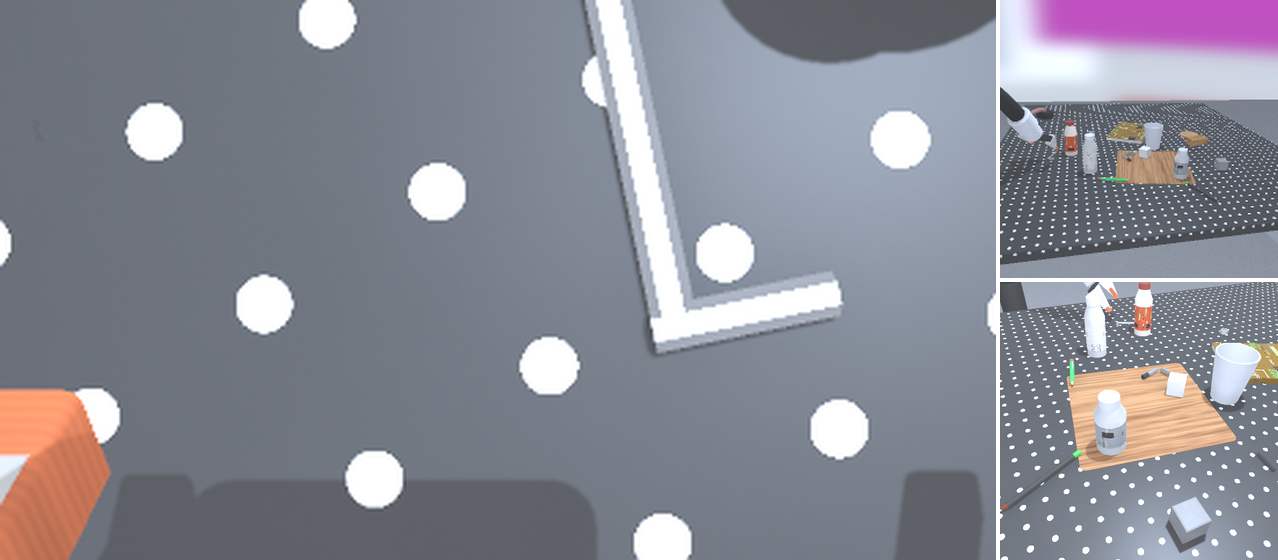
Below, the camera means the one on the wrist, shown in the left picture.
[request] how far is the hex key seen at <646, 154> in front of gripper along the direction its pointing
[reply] Something like 56 mm.
